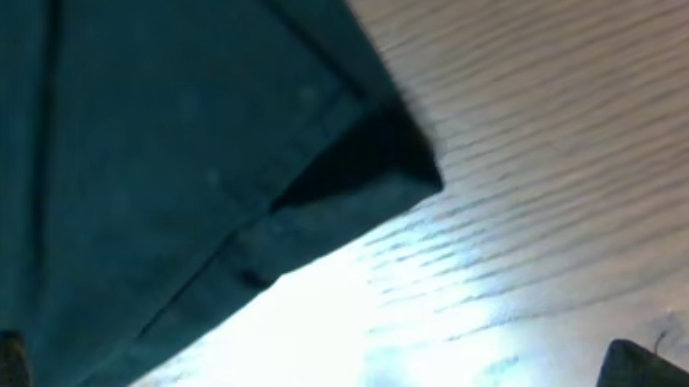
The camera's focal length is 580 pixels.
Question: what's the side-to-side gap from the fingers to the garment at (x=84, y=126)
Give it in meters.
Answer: 0.070 m to the left

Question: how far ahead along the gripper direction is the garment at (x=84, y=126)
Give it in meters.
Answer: 0.092 m

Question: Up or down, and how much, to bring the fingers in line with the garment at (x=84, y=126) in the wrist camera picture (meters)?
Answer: 0.011 m up

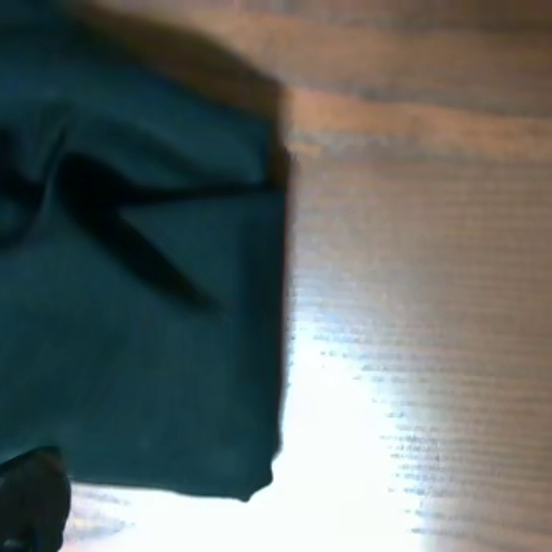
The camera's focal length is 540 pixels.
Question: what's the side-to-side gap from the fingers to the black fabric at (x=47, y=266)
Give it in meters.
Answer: 0.107 m to the left

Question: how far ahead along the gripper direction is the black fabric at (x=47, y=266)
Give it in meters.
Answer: 0.112 m

